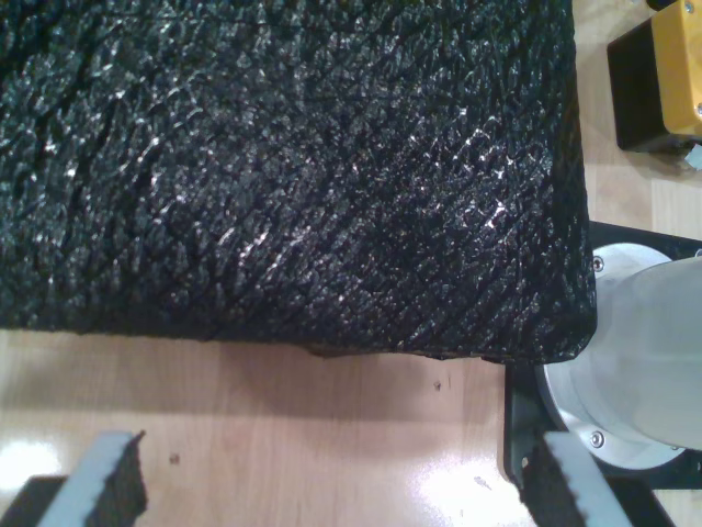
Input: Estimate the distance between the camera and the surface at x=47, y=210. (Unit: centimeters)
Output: 19.2
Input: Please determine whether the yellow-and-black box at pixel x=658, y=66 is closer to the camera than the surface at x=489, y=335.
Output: no
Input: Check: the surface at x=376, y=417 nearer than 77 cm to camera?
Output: yes
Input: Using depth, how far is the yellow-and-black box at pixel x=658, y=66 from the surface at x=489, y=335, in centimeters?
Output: 21.6
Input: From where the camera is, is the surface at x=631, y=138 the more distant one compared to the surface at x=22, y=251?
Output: yes
